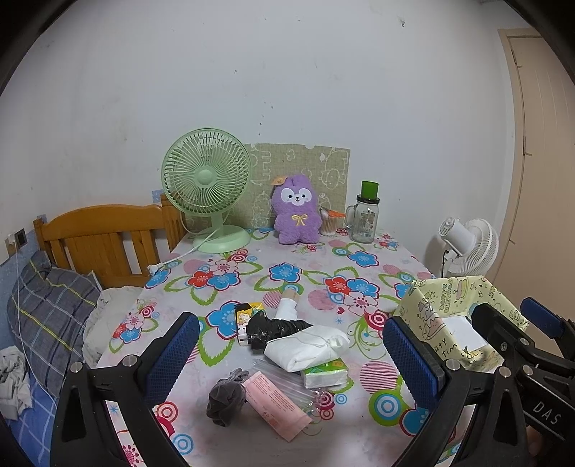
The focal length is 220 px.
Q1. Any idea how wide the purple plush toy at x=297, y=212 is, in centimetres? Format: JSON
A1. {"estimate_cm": 13.6}

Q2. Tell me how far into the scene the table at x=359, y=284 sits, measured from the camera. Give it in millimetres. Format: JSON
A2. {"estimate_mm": 465}

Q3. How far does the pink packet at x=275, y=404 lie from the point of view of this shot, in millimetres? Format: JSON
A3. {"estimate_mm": 210}

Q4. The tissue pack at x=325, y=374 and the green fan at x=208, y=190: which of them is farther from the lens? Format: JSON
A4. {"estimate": "green fan"}

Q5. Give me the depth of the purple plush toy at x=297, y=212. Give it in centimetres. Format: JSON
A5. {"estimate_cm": 62.4}

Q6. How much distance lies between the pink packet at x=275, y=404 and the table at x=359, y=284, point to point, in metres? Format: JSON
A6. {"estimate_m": 0.324}

